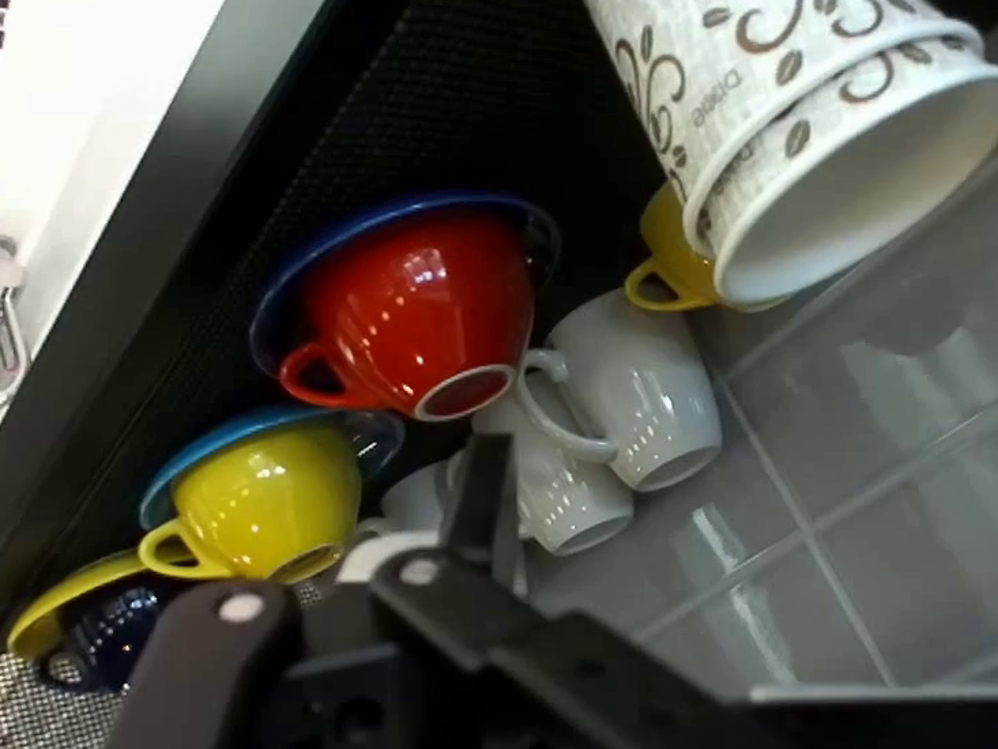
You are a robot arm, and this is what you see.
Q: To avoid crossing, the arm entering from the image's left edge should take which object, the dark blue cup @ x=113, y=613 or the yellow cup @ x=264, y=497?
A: The dark blue cup.
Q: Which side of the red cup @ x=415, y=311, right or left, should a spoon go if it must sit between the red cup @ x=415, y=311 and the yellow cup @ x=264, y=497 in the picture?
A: Left.
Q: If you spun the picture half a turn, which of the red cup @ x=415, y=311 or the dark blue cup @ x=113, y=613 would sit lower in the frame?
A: The red cup.
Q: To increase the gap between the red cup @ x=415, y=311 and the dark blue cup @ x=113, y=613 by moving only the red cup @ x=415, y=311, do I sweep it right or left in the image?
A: Right.
